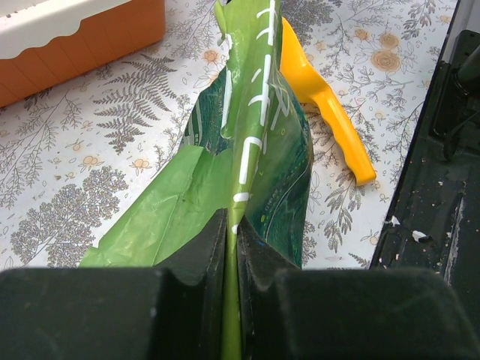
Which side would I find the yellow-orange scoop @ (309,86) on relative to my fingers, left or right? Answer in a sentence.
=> The yellow-orange scoop @ (309,86) is positioned to the gripper's right.
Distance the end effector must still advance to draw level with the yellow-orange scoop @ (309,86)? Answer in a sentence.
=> Along the gripper's pointing direction, the yellow-orange scoop @ (309,86) lies ahead of the fingertips by 21.1 centimeters.
